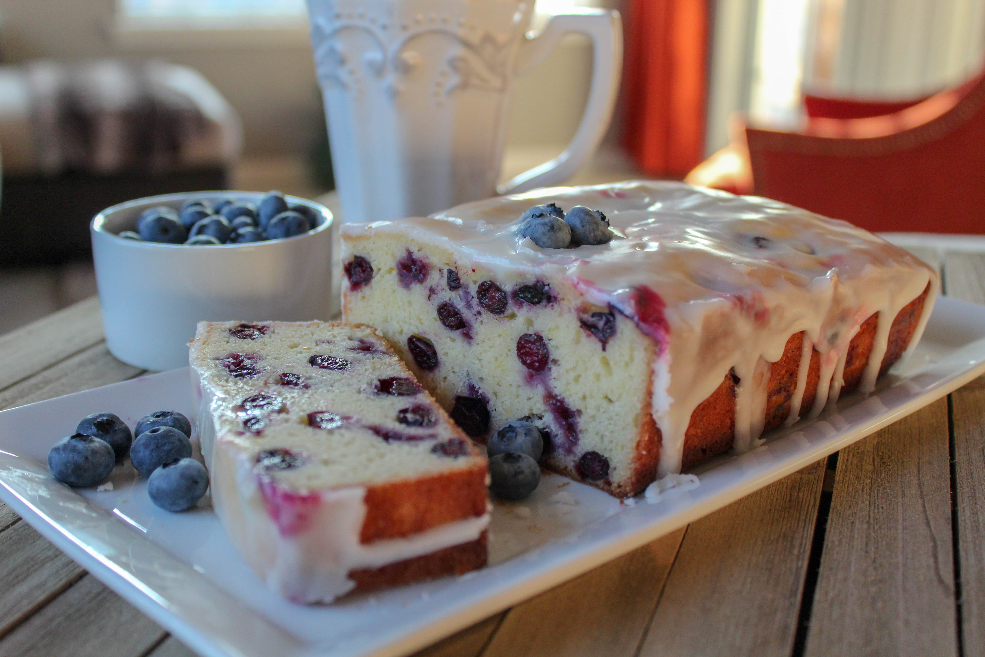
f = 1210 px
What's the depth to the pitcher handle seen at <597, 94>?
I'd estimate 0.48 m.
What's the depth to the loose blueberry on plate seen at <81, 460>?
I'd estimate 0.31 m.
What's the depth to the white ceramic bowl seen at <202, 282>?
I'd estimate 0.39 m.
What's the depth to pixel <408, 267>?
I'd estimate 0.37 m.
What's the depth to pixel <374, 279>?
I'd estimate 0.38 m.
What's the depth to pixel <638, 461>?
I'd estimate 0.32 m.
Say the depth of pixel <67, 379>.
0.39 m, roughly.
